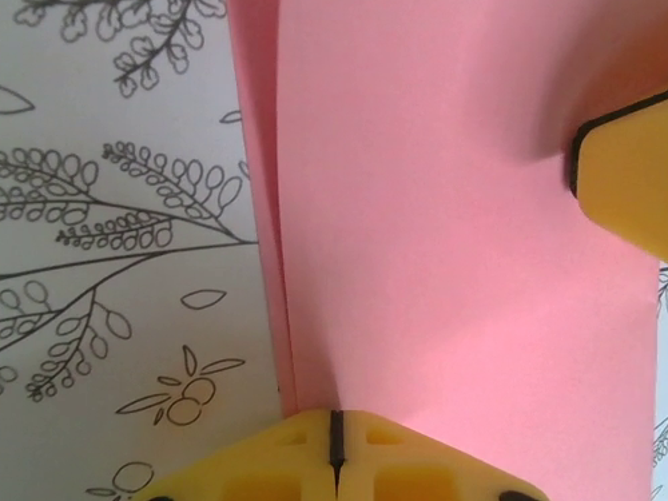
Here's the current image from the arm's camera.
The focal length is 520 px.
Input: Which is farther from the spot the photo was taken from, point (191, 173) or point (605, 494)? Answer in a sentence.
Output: Point (605, 494) is more distant.
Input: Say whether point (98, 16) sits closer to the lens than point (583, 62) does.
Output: Yes.
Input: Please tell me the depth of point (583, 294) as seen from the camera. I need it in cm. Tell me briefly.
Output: Maybe 11.7 cm.
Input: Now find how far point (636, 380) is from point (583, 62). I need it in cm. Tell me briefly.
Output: Approximately 8.4 cm.
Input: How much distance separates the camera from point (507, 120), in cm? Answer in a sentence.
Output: The camera is 9.5 cm from point (507, 120).
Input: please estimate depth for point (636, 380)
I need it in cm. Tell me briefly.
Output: Roughly 13.5 cm from the viewpoint.
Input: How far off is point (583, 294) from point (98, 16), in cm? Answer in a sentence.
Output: I'd say 10.8 cm.
